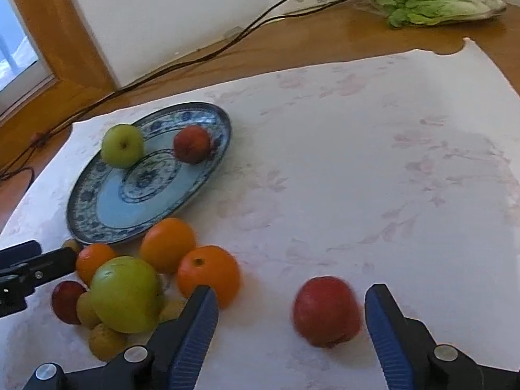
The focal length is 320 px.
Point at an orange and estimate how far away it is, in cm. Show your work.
Location: (212, 266)
Endpoints: (179, 266), (240, 282)
Size in pixels = √((240 − 179)² + (282 − 266)²) = 63 px
Actual size ≈ 3.4 cm
Distance from the camera = focal length × actual size / size in pixels = 320 × 3.4 / 63 = 17.3 cm
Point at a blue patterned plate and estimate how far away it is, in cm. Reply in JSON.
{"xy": [113, 204], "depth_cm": 25.5}
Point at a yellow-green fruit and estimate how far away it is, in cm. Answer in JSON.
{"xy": [107, 344], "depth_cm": 15.4}
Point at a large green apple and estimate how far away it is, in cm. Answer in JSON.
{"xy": [128, 299], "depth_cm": 15.2}
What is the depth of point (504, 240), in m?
0.15
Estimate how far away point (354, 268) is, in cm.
17.0
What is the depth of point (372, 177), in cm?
20.8
